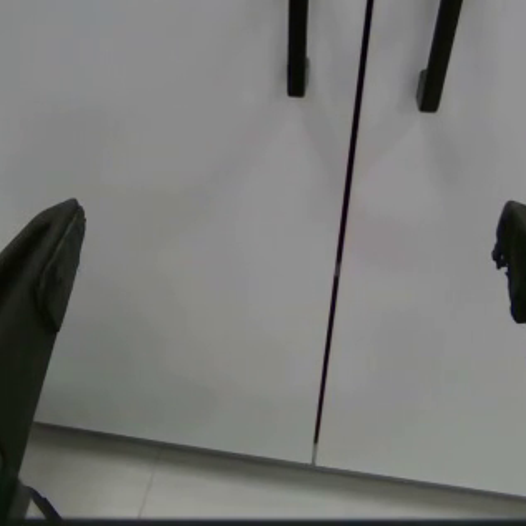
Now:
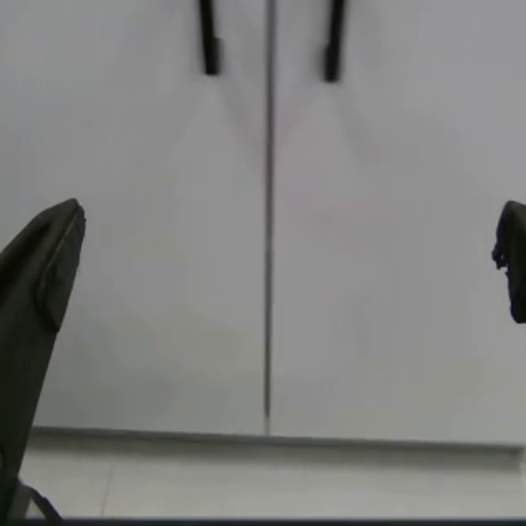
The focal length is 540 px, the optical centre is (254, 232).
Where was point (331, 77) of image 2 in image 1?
[428, 107]
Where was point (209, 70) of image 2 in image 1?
[294, 92]
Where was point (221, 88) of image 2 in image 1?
[304, 108]
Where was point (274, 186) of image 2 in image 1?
[349, 214]
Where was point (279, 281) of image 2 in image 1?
[343, 310]
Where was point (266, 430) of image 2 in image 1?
[312, 458]
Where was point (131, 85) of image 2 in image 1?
[210, 100]
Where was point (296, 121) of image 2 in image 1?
[381, 149]
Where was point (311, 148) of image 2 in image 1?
[394, 177]
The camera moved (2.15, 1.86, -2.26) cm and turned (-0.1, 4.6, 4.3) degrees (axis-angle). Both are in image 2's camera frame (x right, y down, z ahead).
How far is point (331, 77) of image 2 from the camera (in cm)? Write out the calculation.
Same point in image 1: (428, 107)
Lens distortion: small
With the camera's turn undone = (428, 107) rotated by (0.1, -4.6, -4.3) degrees = (372, 98)
Disparity in x = 372 - 331 = 41 px
Pixels from centre = 372 - 254 = 118 px
Depth = (focal length * move right - pixels from centre * move ahead) / disparity = (540 * 2.15 - 118 * (-2.26)) / 41 = (1161 - (-266.68)) / 41 = 1427.68 / 41 = 34.8 cm
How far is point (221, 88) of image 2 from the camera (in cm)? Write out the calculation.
Same point in image 1: (304, 108)
Lens distortion: small
With the camera's turn undone = (304, 108) rotated by (0.1, -4.6, -4.3) degrees = (251, 106)
Disparity in x = 251 - 221 = 30 px
Pixels from centre = 251 - 254 = -3 px
Depth = (focal length * move right - pixels from centre * move ahead) / disparity = (540 * 2.15 - (-3) * (-2.26)) / 30 = (1161 - 6.78) / 30 = 1154.22 / 30 = 38.5 cm
